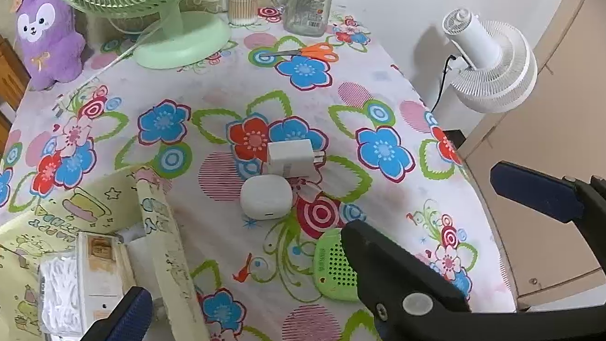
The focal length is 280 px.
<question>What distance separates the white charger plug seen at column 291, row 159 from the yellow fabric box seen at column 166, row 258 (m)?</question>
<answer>They're about 0.159 metres apart.</answer>
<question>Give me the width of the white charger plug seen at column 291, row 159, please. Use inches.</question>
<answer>Best guess: 2.0 inches.</answer>
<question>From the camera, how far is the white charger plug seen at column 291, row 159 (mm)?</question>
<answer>Approximately 280 millimetres.</answer>
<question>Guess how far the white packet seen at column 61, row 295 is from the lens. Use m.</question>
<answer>Roughly 0.226 metres.</answer>
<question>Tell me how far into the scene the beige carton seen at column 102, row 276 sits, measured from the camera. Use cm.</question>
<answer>Close to 22.8 centimetres.</answer>
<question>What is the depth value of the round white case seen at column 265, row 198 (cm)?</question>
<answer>28.0 centimetres.</answer>
